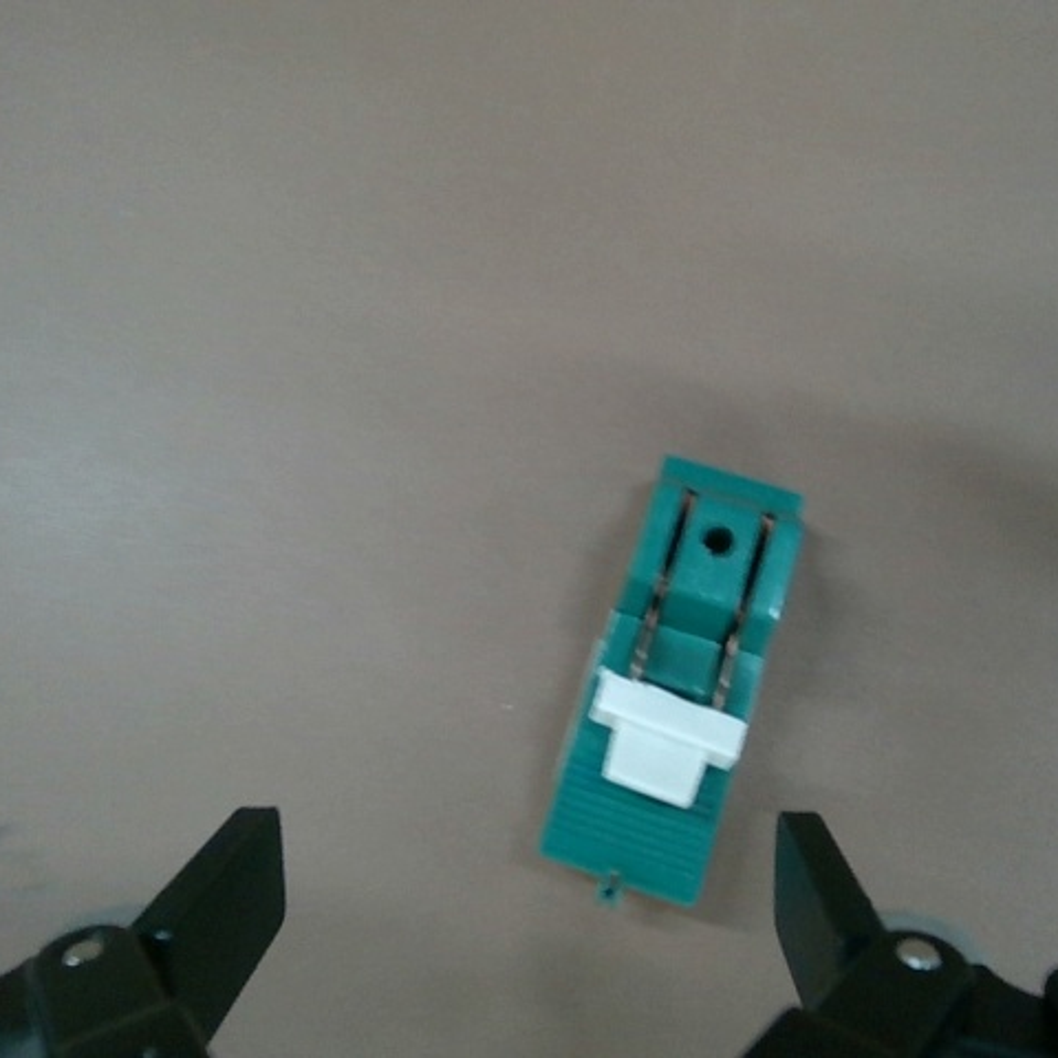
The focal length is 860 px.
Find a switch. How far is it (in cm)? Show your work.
Location: (682, 684)
Endpoints: (608, 898), (736, 474)
Size in pixels = √((736 - 608)² + (898 - 474)²) = 443 px
True size ≈ 12.2 cm
Depth = focal length × true size / size in pixels = 860 × 12.2 / 443 = 23.7 cm
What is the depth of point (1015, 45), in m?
0.33
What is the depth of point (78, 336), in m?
0.30
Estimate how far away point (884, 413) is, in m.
0.28
